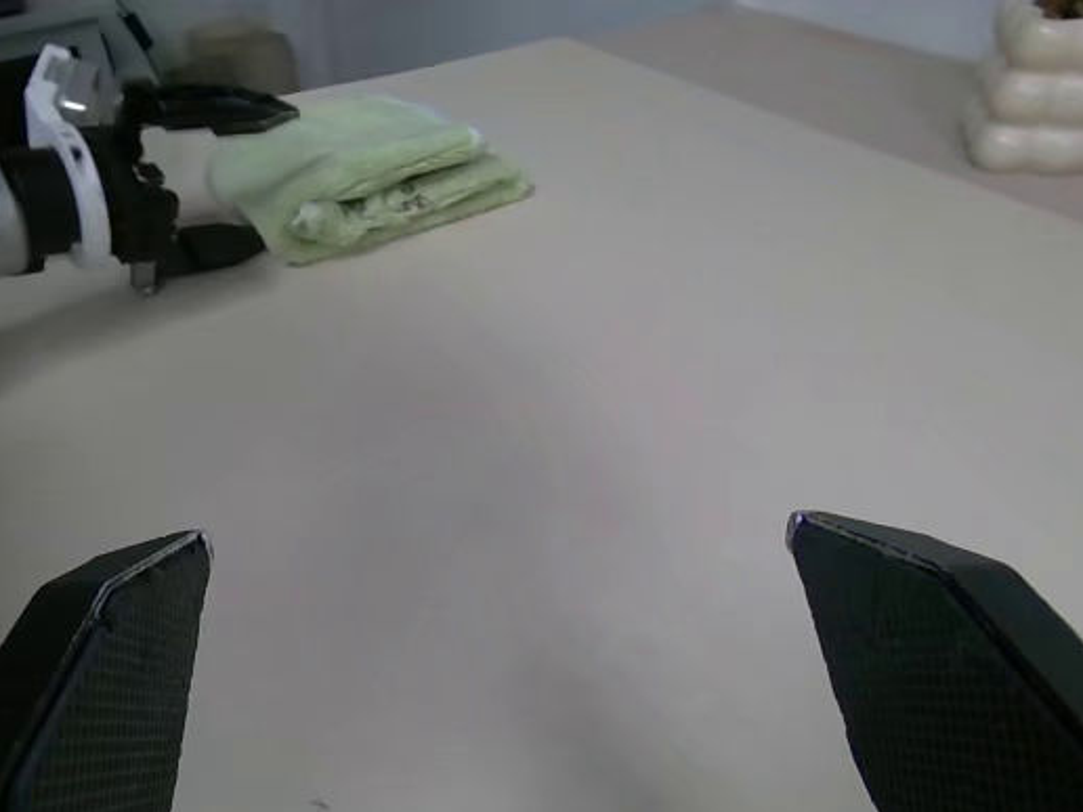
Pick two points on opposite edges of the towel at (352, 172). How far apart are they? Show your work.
Actual size ≈ 14.4 cm
Edges: (238, 209), (480, 132)
Size in the image = sqrt((480 - 238)^2 + (209 - 132)^2) = 254 px
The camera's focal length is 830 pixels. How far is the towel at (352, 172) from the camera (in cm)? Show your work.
Distance = focal length * actual size / size in the image = 830 * 14.4 / 254 = 47.1 cm
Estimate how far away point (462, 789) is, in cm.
21.9
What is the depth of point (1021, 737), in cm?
6.3
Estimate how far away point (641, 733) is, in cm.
22.4
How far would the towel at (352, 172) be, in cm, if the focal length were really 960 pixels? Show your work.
Distance = focal length * actual size / size in the image = 960 * 14.4 / 254 = 54.4 cm
